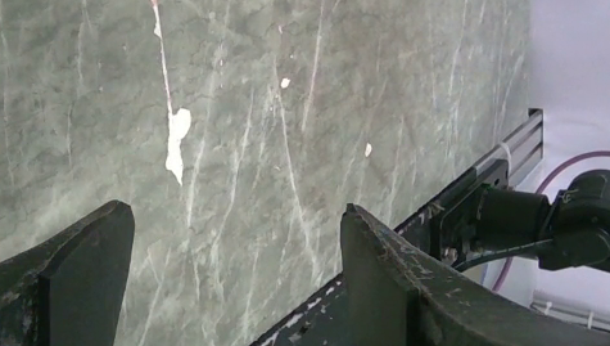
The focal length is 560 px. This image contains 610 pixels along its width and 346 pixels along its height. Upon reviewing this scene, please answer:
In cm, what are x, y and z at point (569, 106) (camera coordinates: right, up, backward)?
(35.1, 9.0, -76.6)

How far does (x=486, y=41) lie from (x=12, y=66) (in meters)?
0.493

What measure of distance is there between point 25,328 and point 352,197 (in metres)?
0.309

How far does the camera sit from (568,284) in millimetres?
823

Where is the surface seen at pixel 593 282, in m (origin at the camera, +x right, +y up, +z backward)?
(0.395, -0.149, -0.803)

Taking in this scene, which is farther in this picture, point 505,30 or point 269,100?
point 505,30

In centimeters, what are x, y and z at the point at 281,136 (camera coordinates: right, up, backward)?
(-1.3, 2.0, -30.6)

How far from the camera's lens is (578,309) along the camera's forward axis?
825mm

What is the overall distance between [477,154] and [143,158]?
1.422 ft

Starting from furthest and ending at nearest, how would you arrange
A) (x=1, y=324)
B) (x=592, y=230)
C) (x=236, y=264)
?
(x=592, y=230)
(x=236, y=264)
(x=1, y=324)

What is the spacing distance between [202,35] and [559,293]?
0.752m

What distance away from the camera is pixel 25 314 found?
0.079 m

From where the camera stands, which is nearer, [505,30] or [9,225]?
[9,225]

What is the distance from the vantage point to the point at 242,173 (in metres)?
0.281

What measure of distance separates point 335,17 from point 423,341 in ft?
0.934

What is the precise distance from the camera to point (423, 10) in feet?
1.442

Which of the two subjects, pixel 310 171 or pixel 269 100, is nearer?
pixel 269 100

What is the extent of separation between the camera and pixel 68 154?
0.199 m

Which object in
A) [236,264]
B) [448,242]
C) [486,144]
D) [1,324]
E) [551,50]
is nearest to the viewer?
[1,324]

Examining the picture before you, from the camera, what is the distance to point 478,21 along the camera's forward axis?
1.803 ft

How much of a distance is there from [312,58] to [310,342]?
17.5 cm

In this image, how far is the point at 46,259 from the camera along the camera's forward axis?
3.81 inches

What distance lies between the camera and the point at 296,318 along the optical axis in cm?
33.8
